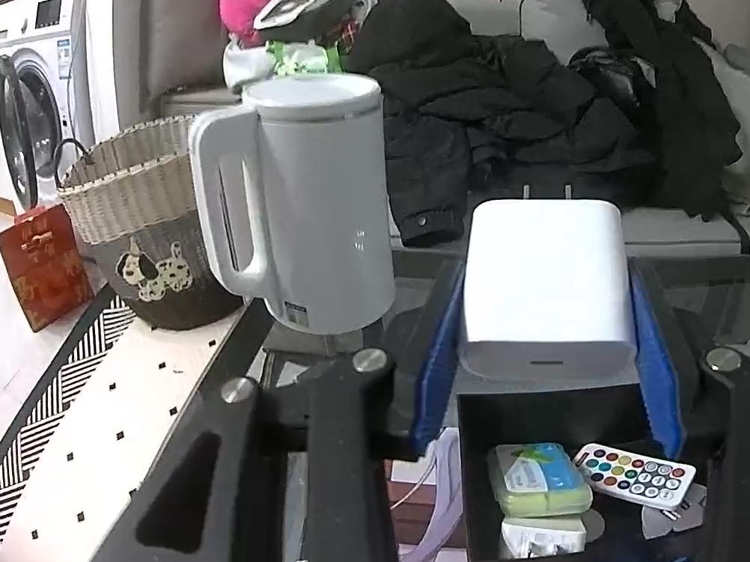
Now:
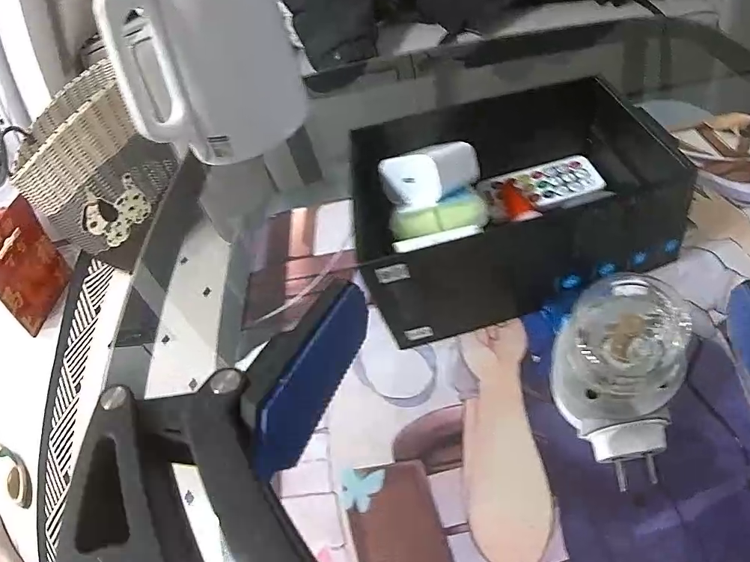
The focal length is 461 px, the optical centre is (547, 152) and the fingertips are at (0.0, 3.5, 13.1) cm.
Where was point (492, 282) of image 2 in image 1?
out of view
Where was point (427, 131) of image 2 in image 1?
[543, 418]
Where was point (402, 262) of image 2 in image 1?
out of view
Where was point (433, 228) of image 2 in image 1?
[541, 511]
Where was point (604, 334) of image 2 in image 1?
out of view
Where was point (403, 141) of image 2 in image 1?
[518, 423]
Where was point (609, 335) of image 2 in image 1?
out of view
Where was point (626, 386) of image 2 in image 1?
out of view
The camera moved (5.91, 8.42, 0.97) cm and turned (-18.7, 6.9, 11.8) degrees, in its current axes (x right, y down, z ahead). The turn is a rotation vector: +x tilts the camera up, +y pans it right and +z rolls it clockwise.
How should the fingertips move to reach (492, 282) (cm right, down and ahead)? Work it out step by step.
Same point in image 1: out of view, so can't triangulate
Estimated depth ≈ 21.5 cm
Right of the camera ≈ -2.6 cm
Down from the camera ≈ 6.3 cm
Offset = (right, down, depth) - fingertips = (-2.6, 6.3, 21.5) - (0.0, 3.5, 13.1) = (-2.6, 2.8, 8.4) cm
Between the fingers? no
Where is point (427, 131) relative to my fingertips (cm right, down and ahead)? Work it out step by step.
Same point in image 1: (543, 418)
Lens distortion: too large to triangulate
Estimated depth ≈ 28.3 cm
Right of the camera = (x - centre x) · depth / focal length = (427 - 547) · 28.3 / 461 = -7.4 cm
Down from the camera = (y - centre y) · depth / focal length = (131 - 152) · 28.3 / 461 = -1.3 cm
Offset = (right, down, depth) - fingertips = (-7.4, -1.3, 28.3) - (0.0, 3.5, 13.1) = (-7.4, -4.8, 15.2) cm
Between the fingers? no
